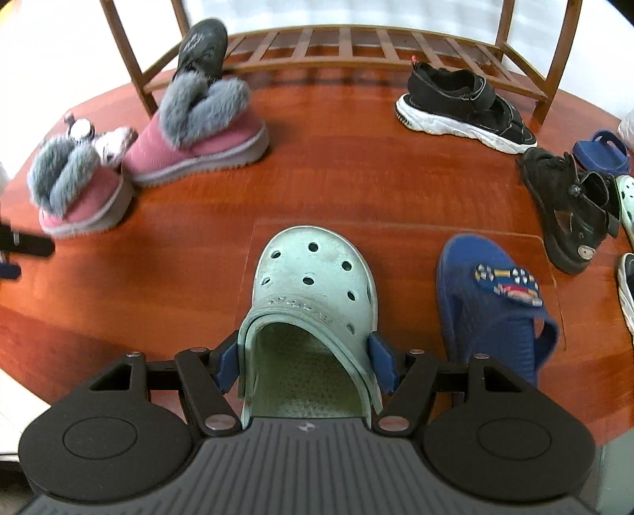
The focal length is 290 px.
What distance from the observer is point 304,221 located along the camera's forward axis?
0.836 feet

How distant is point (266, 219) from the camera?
0.846ft

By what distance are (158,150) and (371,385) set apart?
29.6 cm

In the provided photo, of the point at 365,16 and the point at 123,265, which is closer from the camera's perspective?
the point at 123,265

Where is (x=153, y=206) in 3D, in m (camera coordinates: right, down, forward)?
(-0.164, -0.063, 0.276)

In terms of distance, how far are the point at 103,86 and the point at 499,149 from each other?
84.9cm

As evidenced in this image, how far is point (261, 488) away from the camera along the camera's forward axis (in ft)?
0.123

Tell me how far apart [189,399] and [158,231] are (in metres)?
0.238

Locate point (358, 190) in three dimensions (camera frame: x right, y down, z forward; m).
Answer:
(0.047, -0.071, 0.269)

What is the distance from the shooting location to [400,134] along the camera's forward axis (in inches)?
12.23

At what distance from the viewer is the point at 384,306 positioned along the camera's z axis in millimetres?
214

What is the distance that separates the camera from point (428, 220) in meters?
0.250

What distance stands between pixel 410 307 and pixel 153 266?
8.72 inches

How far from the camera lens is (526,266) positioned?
222 millimetres

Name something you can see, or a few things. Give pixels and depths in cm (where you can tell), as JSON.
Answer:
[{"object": "blue slide", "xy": [483, 301], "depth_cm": 16.1}, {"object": "black shoe", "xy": [202, 43], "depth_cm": 28.2}, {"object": "black sandal", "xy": [566, 210]}, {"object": "low wooden shoe rack", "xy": [356, 43]}, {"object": "red wooden floor", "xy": [337, 178], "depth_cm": 27.8}]

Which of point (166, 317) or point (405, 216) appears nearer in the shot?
point (166, 317)

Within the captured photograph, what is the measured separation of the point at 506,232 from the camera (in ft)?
0.790
